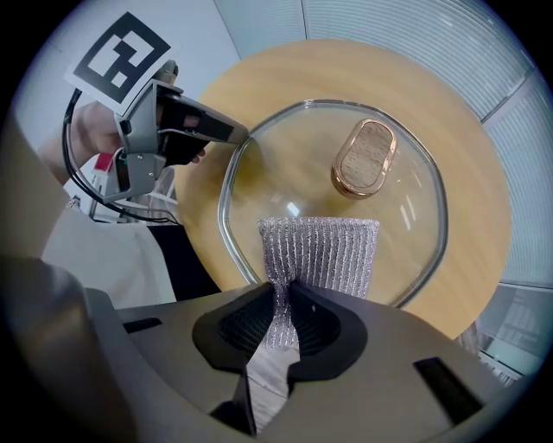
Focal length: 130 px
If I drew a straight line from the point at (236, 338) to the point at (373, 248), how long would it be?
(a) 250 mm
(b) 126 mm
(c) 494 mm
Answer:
b
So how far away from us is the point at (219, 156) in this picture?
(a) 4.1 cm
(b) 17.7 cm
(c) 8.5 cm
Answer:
b
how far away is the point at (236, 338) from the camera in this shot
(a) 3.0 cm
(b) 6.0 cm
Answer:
b
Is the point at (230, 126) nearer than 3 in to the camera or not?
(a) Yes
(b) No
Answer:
b
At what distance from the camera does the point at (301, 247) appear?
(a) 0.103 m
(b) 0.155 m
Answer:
a
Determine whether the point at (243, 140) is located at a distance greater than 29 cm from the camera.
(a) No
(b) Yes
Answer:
a
